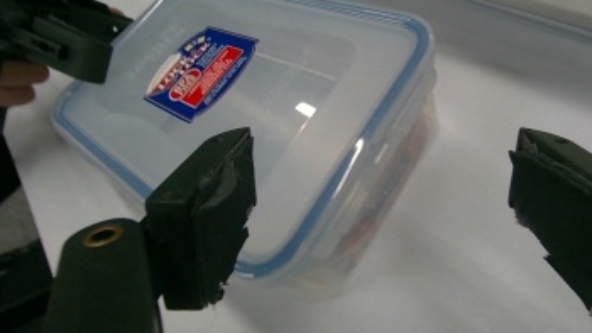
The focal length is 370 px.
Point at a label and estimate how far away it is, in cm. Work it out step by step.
Location: (198, 73)
Opposite edges: (166, 110), (233, 32)
Span in the image = sqrt((233 - 166)**2 + (110 - 32)**2) = 103 px
True span ~ 5.0 cm
Depth = focal length * true span / span in the image = 370 * 5.0 / 103 = 18.0 cm
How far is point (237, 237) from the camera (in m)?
0.081
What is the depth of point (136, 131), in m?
0.168
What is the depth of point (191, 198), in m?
0.067
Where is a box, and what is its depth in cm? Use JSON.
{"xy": [305, 68], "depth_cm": 15.6}
